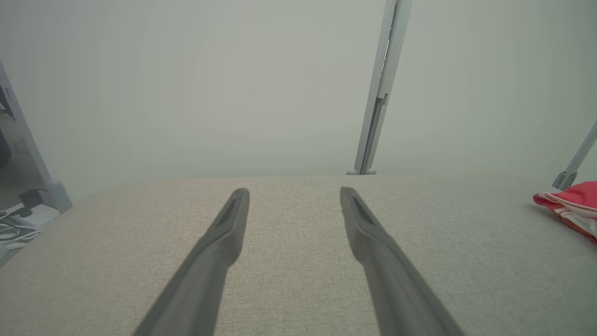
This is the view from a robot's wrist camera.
> Which object lies further away from the lens, the spot at pixel (293, 262) or the spot at pixel (264, 11)?
The more distant is the spot at pixel (264, 11).
> How far apart, point to point, are the spot at pixel (210, 66) and the spot at pixel (264, 11)?
The distance is about 19.8 centimeters.
> how far the spot at pixel (407, 26) from the spot at pixel (288, 80)
Roughly 37.1 centimeters in a straight line.
> 40 centimeters — is the spot at pixel (439, 35) closer than that to the camera? True or false?
false
> Quick one: depth of the spot at pixel (305, 284)?
The depth is 25.0 centimeters.
> Estimate how far from the lens the spot at pixel (210, 66) is.
60.1 centimeters from the camera.
> depth of the spot at pixel (288, 80)
Looks like 64.8 centimeters.
